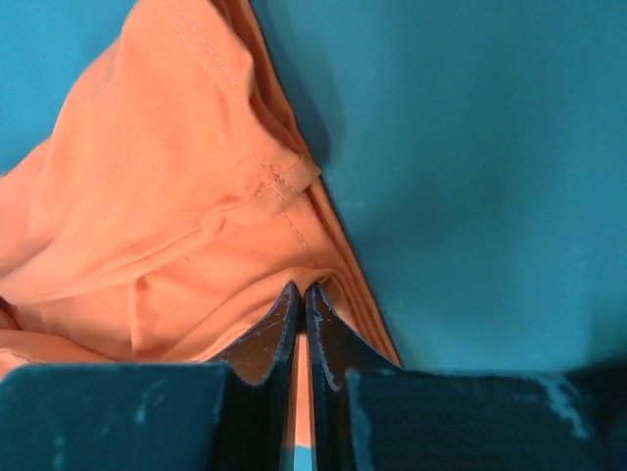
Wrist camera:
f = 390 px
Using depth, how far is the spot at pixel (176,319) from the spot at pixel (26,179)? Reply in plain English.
The direct distance between the spot at pixel (176,319) and the spot at pixel (26,179) works out to 12.9 centimetres.

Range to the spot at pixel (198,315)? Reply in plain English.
From the lens, the spot at pixel (198,315) is about 20.8 centimetres away.

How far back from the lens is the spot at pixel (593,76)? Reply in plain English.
The spot at pixel (593,76) is at a depth of 9.2 centimetres.

